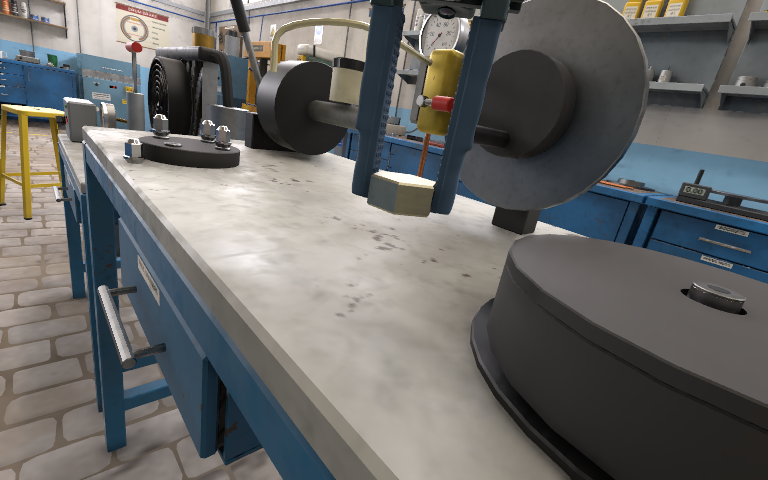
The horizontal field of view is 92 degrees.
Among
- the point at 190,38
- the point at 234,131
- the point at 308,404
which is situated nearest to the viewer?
the point at 308,404

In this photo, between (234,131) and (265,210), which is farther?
(234,131)

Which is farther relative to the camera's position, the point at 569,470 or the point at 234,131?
the point at 234,131

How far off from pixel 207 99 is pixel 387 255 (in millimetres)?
1118

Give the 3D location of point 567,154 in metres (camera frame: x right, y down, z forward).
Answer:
(0.209, -0.098, 0.423)

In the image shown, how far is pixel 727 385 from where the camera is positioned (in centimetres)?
11.7

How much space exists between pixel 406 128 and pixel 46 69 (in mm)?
5352

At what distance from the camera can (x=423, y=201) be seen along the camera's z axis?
20.5cm

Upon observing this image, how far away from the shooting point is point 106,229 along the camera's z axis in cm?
81.7

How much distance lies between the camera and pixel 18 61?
16.210 ft

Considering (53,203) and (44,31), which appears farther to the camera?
(44,31)

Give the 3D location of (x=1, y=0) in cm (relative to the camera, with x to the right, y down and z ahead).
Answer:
(-524.0, -328.1, 507.6)

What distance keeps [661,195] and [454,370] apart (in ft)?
7.115

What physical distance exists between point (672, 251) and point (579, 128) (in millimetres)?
1588

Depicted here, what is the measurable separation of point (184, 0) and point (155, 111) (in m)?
6.786

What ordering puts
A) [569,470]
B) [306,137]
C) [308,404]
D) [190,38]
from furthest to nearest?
[190,38] > [306,137] > [308,404] > [569,470]

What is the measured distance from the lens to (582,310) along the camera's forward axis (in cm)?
15.3

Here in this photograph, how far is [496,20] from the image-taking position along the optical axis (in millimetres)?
177

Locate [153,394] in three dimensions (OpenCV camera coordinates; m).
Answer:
(-0.637, 0.427, 1.023)

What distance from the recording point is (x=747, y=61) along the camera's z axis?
5.852 ft

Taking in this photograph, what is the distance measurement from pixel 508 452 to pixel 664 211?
74.16 inches

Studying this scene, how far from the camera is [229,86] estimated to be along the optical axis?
1.110 meters

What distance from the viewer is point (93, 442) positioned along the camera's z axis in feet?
3.327
